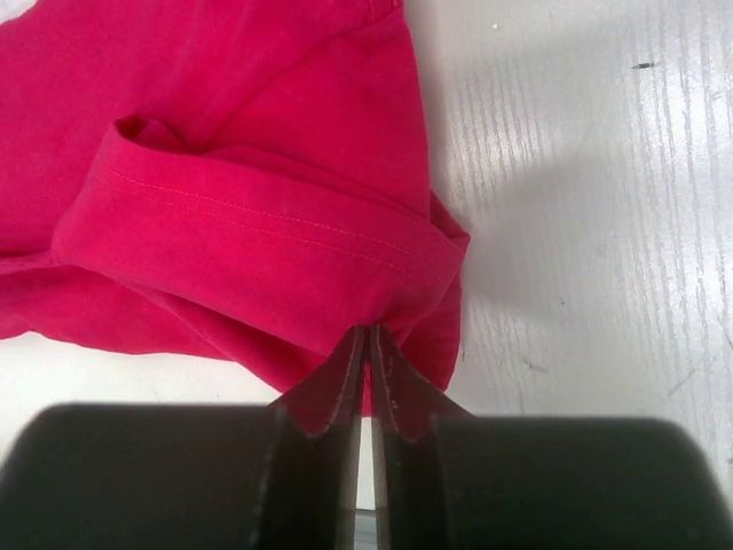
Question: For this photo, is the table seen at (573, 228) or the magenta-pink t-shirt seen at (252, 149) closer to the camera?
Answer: the table

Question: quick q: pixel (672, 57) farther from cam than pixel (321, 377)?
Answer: yep

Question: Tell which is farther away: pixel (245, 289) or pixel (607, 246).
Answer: pixel (245, 289)

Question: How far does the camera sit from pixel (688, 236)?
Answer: 145 mm

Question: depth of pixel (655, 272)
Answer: 152 mm

